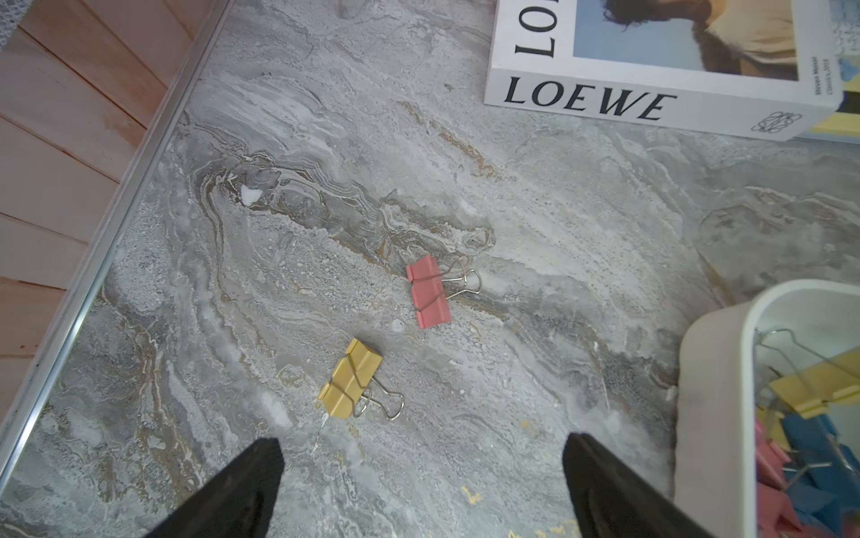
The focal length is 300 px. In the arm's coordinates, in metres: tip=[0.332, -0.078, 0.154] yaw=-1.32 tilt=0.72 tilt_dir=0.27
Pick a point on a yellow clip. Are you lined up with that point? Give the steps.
Yellow clip: pixel (350, 390)
Going straight down, the gripper lands at: (426, 393)
Offset right in the image: about -0.056 m
Offset up in the image: about 0.004 m
Image right, in the arm's axes = (cos(yaw), sin(yaw)) = (cos(-1.32), sin(-1.32)) = (0.248, -0.969)
Image up, in the arm's axes = (-sin(yaw), cos(yaw)) = (0.969, 0.248)
Move = offset right * image right + offset up * image up = -0.056 * (0.248, -0.969) + 0.004 * (0.969, 0.248) = (-0.010, 0.055) m
Goal = tip + move = (0.332, -0.078) + (-0.010, 0.055) = (0.322, -0.023) m
Distance to move = sqrt((-0.010)^2 + 0.055^2) = 0.056 m
Lined up (within 0.02 m)? 0.056 >= 0.02, so no
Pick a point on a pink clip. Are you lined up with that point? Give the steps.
Pink clip: pixel (427, 292)
Going straight down, the gripper lands at: (426, 393)
Offset right in the image: about 0.001 m
Offset up in the image: about 0.071 m
Image right, in the arm's axes = (cos(yaw), sin(yaw)) = (cos(-1.32), sin(-1.32)) = (0.248, -0.969)
Image up, in the arm's axes = (-sin(yaw), cos(yaw)) = (0.969, 0.248)
Move = offset right * image right + offset up * image up = 0.001 * (0.248, -0.969) + 0.071 * (0.969, 0.248) = (0.069, 0.017) m
Goal = tip + move = (0.332, -0.078) + (0.069, 0.017) = (0.401, -0.061) m
Distance to move = sqrt(0.069^2 + 0.017^2) = 0.071 m
Lined up (within 0.02 m)? 0.071 >= 0.02, so no
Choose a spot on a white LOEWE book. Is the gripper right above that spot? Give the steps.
White LOEWE book: pixel (652, 102)
Going straight down, the gripper lands at: (426, 393)
Offset right in the image: about 0.191 m
Offset up in the image: about 0.217 m
Image right, in the arm's axes = (cos(yaw), sin(yaw)) = (cos(-1.32), sin(-1.32)) = (0.248, -0.969)
Image up, in the arm's axes = (-sin(yaw), cos(yaw)) = (0.969, 0.248)
Move = offset right * image right + offset up * image up = 0.191 * (0.248, -0.969) + 0.217 * (0.969, 0.248) = (0.258, -0.131) m
Goal = tip + move = (0.332, -0.078) + (0.258, -0.131) = (0.590, -0.209) m
Distance to move = sqrt(0.258^2 + (-0.131)^2) = 0.289 m
Lined up (within 0.02 m)? 0.289 >= 0.02, so no
